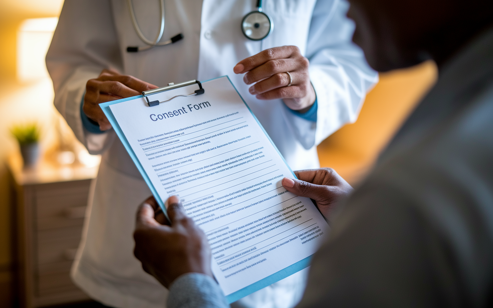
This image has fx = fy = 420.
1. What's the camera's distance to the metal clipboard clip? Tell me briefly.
Looks like 591 mm.
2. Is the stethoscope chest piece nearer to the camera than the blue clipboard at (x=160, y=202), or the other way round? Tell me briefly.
The blue clipboard, by the look of it.
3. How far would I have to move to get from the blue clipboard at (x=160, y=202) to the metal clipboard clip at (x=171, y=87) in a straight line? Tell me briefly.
Estimated: 174 mm.
